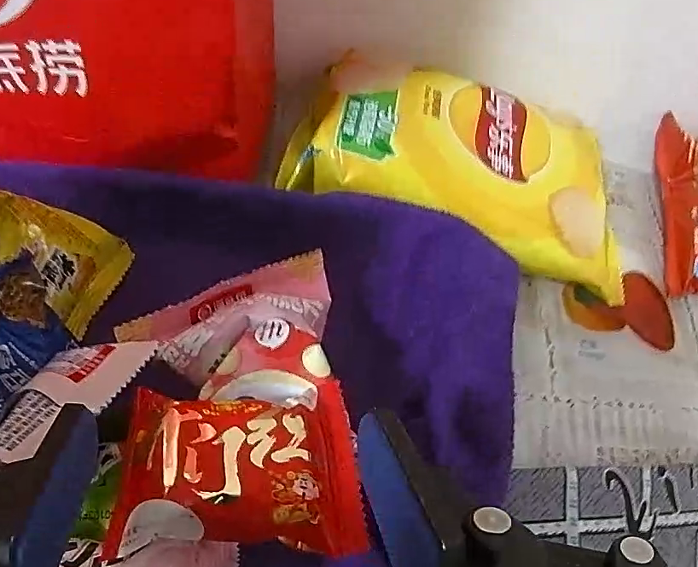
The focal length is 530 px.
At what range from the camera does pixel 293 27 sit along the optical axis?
0.913ft

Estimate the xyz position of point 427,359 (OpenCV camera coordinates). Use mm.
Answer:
(32, 30, 206)

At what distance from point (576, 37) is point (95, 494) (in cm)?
33.2

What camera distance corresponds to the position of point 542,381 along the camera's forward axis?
233 mm

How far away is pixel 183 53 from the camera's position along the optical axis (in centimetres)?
17.8

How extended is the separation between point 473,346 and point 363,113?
0.12 m

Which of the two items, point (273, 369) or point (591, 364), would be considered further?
point (591, 364)

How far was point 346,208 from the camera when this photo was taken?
0.23 meters

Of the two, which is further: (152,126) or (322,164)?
(322,164)

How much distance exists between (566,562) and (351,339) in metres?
0.15

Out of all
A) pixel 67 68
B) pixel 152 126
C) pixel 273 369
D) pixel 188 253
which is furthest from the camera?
pixel 188 253

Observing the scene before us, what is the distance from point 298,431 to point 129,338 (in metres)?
0.07

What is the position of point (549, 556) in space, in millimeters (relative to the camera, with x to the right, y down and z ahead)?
(35, 44, 74)

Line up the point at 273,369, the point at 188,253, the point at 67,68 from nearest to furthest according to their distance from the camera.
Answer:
the point at 273,369 < the point at 67,68 < the point at 188,253

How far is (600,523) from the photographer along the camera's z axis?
18.9 cm

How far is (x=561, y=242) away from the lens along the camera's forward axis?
0.818 feet

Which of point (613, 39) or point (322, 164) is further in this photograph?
point (613, 39)

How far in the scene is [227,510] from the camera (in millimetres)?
117

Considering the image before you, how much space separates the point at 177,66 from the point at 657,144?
12.40 inches

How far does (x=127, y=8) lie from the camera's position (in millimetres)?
161

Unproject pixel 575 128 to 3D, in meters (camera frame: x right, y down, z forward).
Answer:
(0.140, -0.090, 0.287)

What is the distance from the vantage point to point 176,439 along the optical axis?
12.6cm

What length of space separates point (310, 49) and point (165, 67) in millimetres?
129
